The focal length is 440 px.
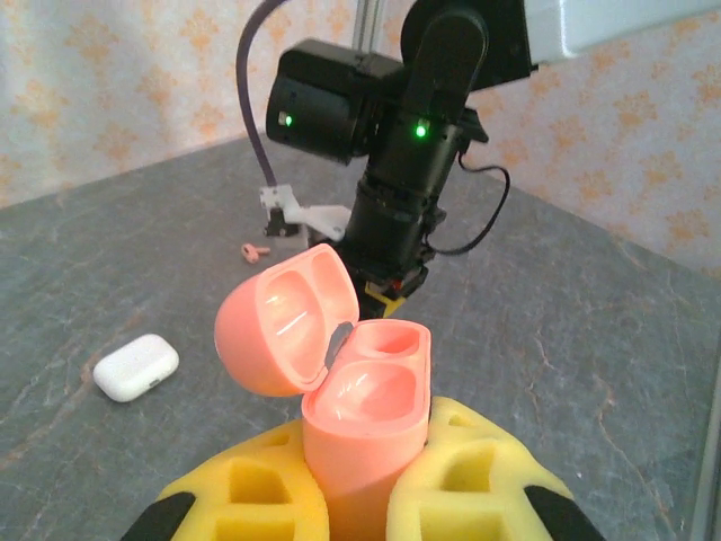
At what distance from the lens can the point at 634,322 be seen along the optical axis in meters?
0.513

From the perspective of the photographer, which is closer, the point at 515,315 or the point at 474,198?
the point at 515,315

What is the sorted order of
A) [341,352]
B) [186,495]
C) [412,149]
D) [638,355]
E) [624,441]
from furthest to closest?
[638,355]
[624,441]
[412,149]
[341,352]
[186,495]

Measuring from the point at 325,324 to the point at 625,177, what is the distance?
28.86 inches

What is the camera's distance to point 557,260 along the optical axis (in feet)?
1.931

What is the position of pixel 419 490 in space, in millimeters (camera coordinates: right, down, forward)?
(9, 29, 59)

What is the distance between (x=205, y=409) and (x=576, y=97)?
669 millimetres

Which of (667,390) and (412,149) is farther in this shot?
(667,390)

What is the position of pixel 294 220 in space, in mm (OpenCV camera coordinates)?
(-47, -40, 346)

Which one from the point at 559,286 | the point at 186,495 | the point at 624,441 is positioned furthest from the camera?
the point at 559,286

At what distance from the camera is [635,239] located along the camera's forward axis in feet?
2.295

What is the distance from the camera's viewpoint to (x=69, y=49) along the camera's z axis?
19.34 inches

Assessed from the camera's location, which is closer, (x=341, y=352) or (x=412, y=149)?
(x=341, y=352)

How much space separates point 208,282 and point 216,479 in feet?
1.369

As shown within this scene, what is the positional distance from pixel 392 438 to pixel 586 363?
1.503ft

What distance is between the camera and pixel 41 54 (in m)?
0.474

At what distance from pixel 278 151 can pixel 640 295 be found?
1.815 feet

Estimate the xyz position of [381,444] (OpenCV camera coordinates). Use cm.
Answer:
(0.4, 2.5, 6.3)

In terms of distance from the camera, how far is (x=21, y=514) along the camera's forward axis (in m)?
0.278

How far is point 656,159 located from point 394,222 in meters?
0.548

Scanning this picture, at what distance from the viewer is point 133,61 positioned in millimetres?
551

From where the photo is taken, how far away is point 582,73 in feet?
2.132

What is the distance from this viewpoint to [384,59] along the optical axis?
0.292 m
